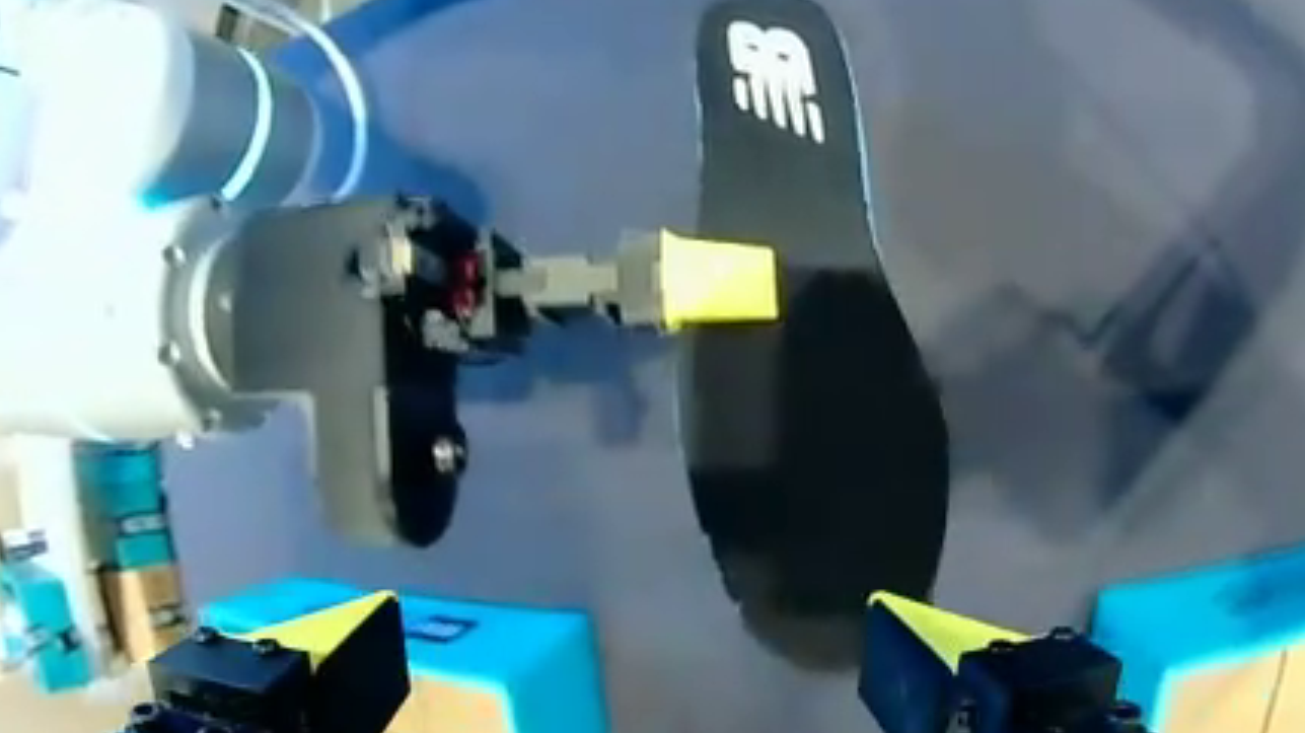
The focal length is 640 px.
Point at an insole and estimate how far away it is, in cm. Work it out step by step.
Position in the image: (813, 424)
Edge pixels: (684, 349), (900, 309)
Size in pixels = sqrt((900 - 684)^2 + (349 - 309)^2) = 220 px
Real size: about 7.2 cm
Depth = focal length * real size / size in pixels = 640 * 7.2 / 220 = 20.9 cm
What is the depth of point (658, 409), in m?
0.49
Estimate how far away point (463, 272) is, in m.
0.18
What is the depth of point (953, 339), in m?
0.41
